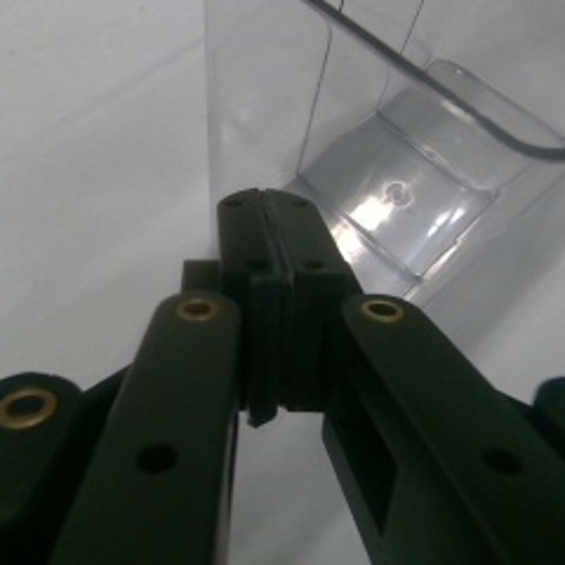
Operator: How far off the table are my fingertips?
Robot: 1.8 inches.
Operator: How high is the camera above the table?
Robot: 5.6 inches.
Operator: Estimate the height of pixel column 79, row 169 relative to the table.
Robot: 0.0 inches.
